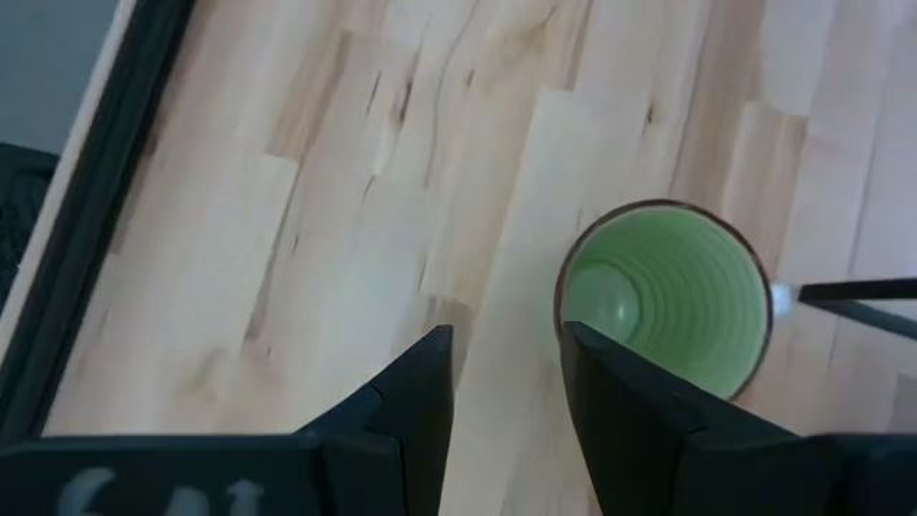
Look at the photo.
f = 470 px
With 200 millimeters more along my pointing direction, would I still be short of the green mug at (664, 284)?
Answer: No
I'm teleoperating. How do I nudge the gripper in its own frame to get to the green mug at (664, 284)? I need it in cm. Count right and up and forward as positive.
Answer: 9.5, -3.8, 12.9
